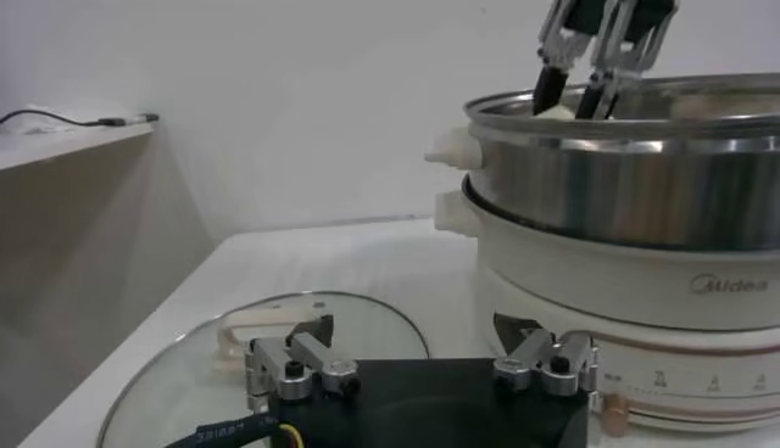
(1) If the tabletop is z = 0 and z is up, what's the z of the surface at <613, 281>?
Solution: 4.8 inches
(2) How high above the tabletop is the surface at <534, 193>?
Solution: 6.8 inches
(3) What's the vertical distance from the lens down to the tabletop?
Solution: 10.3 inches
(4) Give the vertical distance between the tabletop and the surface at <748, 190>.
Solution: 7.3 inches
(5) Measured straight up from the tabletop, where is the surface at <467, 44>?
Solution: 10.8 inches
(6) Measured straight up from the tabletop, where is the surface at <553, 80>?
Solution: 9.3 inches
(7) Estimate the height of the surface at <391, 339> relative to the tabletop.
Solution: 0.0 inches
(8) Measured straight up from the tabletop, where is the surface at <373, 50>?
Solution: 11.0 inches
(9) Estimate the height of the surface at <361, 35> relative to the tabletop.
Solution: 11.9 inches
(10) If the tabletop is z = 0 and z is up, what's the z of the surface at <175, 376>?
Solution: 0.0 inches
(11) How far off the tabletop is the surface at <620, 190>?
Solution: 7.2 inches
